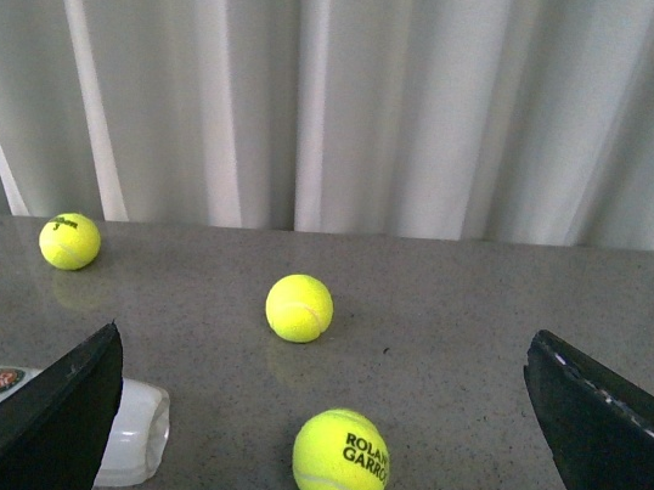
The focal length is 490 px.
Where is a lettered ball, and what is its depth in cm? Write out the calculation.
Location: (69, 241)
Endpoints: (69, 213), (69, 269)
Apparent size = 269 - 213 = 56 px
Physical size ~ 6.8 cm
Distance from the camera = focal length * physical size / apparent size = 490 * 6.8 / 56 = 59.5 cm
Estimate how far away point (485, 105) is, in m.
0.568
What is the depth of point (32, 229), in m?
0.697
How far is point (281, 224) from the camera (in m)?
0.728
